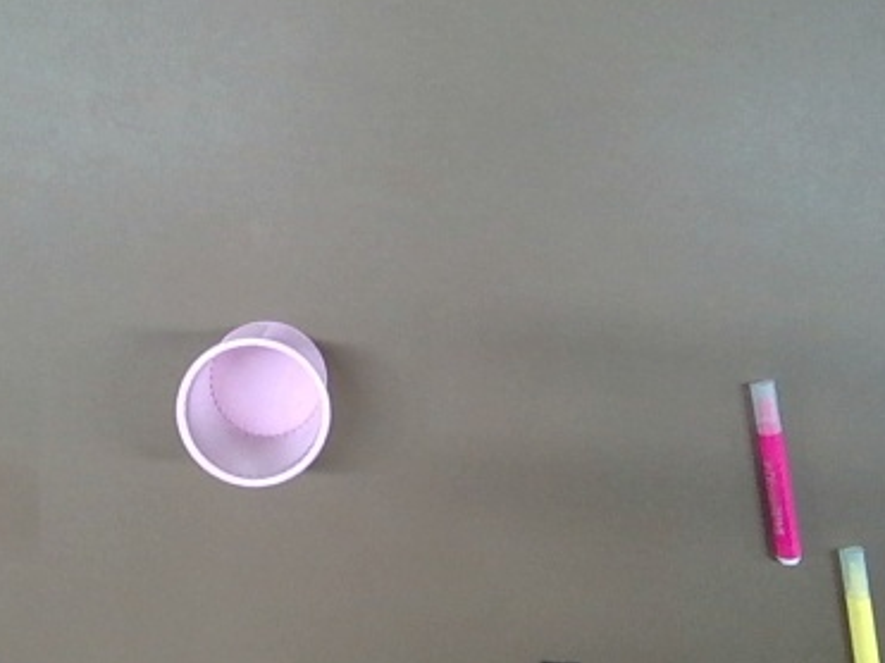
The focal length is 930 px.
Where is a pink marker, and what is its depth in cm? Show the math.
Location: (762, 394)
Opposite edges: (760, 383), (789, 565)
Size in the image = sqrt((789 - 760)^2 + (565 - 383)^2) = 184 px
True size ≈ 12.9 cm
Depth = focal length * true size / size in the image = 930 * 12.9 / 184 = 65.2 cm
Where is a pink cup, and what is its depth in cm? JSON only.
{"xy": [254, 397], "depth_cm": 62.6}
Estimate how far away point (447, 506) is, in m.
0.647
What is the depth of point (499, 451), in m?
0.639
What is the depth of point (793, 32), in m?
0.582
